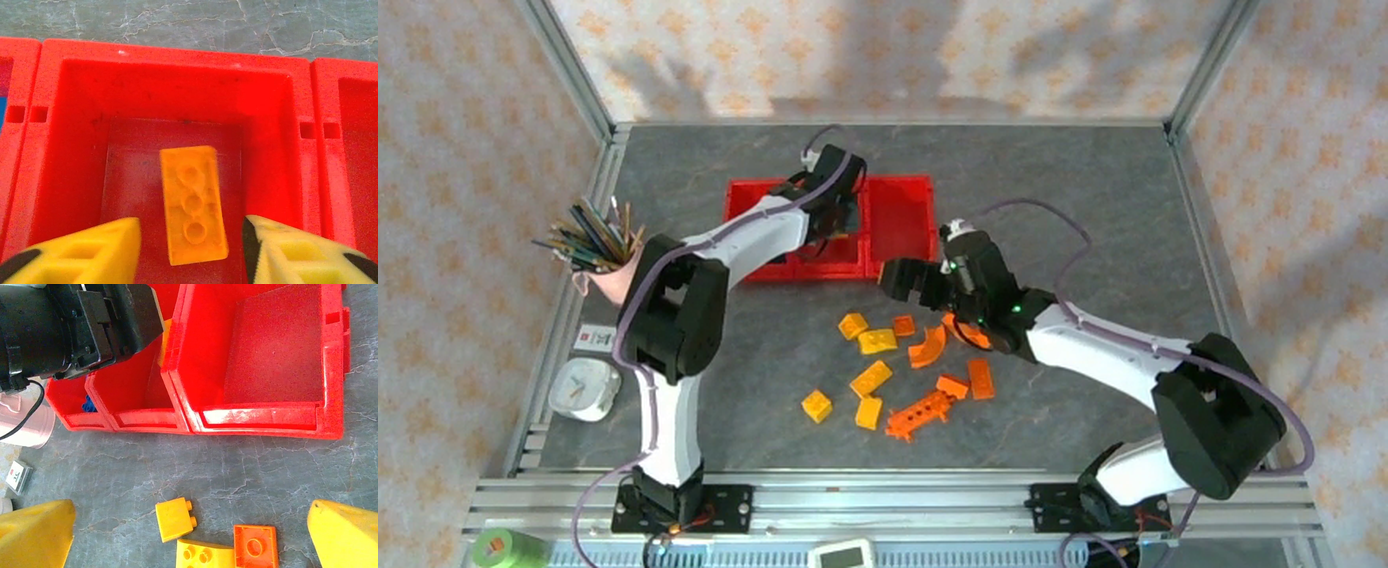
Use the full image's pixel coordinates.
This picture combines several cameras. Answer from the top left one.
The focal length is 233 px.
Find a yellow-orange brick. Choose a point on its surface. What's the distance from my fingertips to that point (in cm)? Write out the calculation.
Where the fingertips would meet: pixel (189, 228), depth ≈ 9.4 cm
Yellow-orange brick: pixel (193, 204), depth ≈ 11.8 cm
Ahead = object depth - fingertip depth = 11.8 - 9.4 = 2.4 cm
Right of the fingertips ≈ 0.3 cm
Down from the fingertips ≈ -0.3 cm
Total distance = √(ahead² + right² + down²) = √(2.4² + 0.3² + (-0.3)²) = 2.4 cm
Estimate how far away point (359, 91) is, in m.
0.11
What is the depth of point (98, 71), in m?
0.10
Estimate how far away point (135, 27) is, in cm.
19.1
